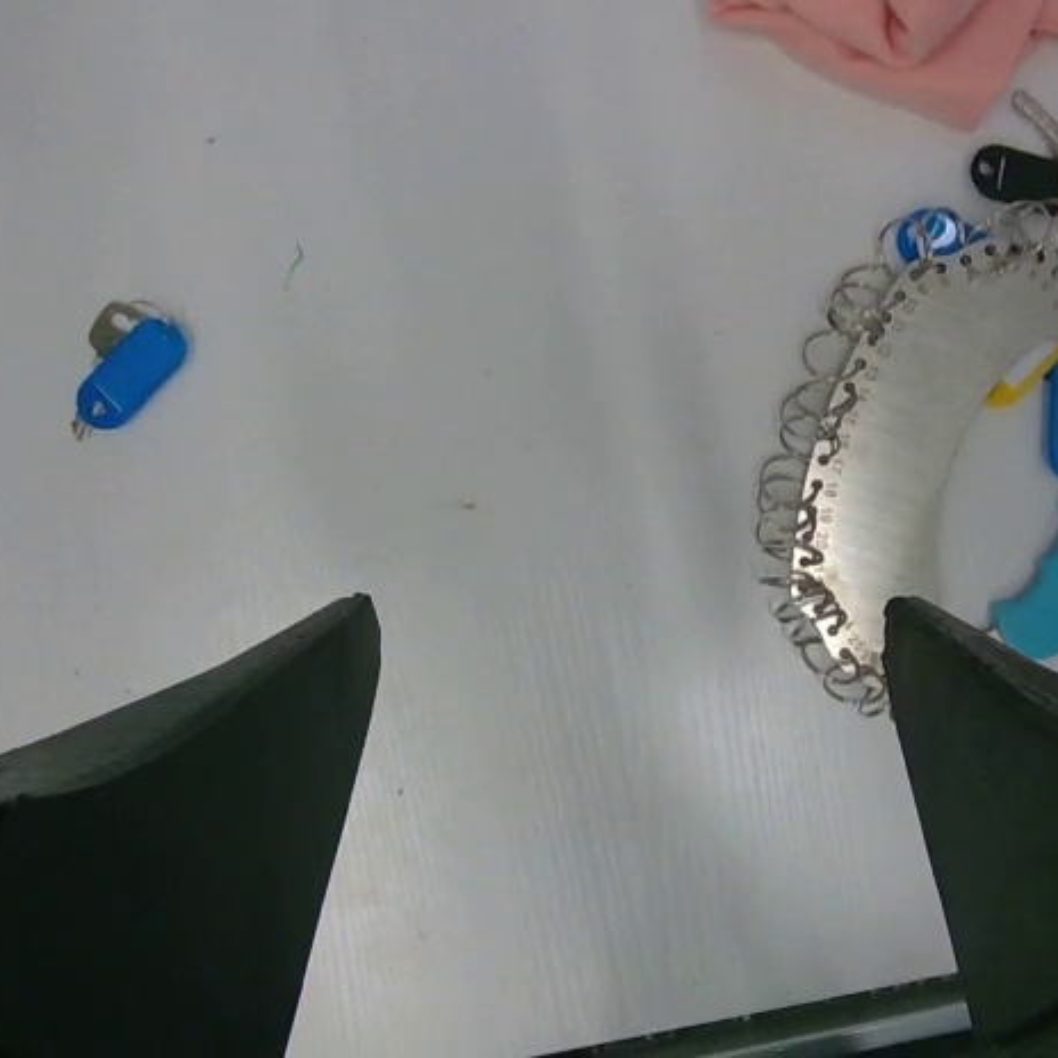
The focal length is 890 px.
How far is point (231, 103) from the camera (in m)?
0.334
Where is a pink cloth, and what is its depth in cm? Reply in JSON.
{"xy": [915, 19], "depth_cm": 29.6}
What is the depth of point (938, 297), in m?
0.333
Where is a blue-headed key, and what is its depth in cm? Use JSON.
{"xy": [131, 372], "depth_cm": 32.5}
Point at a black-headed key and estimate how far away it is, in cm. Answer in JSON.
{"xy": [1027, 174], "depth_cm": 33.3}
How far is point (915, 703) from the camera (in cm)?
13.4
